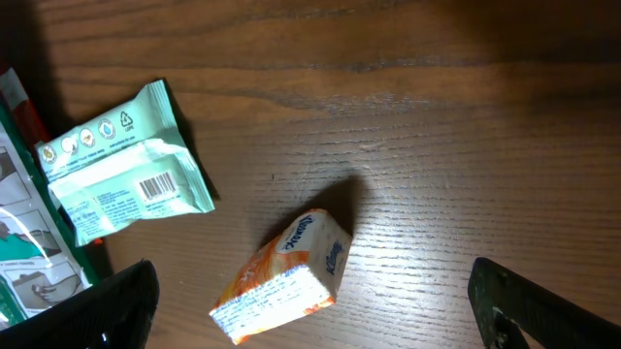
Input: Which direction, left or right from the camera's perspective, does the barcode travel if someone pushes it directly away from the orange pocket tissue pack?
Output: left
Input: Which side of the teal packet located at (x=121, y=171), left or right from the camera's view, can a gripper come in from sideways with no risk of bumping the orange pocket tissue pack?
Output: left
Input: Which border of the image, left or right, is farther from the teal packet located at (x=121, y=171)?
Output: right
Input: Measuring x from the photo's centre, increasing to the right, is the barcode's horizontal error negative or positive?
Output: negative
